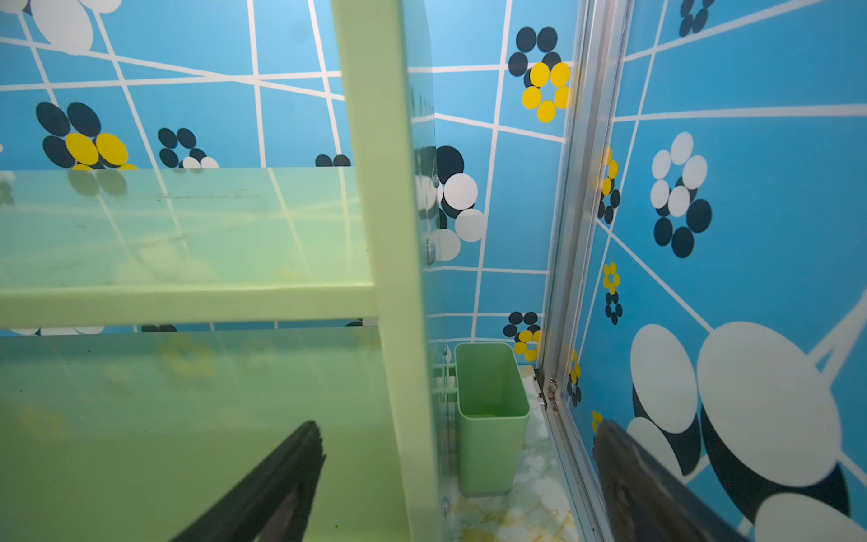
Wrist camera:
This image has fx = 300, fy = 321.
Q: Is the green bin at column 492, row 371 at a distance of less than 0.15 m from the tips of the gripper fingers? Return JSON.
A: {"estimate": false}
